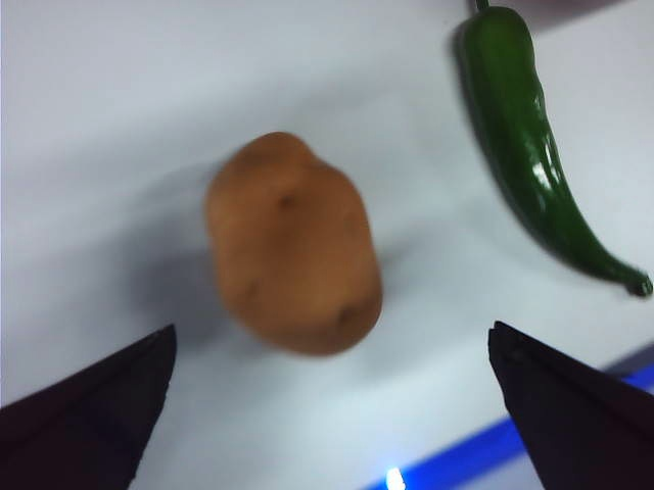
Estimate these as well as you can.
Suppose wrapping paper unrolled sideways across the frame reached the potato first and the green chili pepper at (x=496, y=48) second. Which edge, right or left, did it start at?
Left
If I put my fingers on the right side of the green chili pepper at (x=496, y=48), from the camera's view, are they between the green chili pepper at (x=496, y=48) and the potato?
No
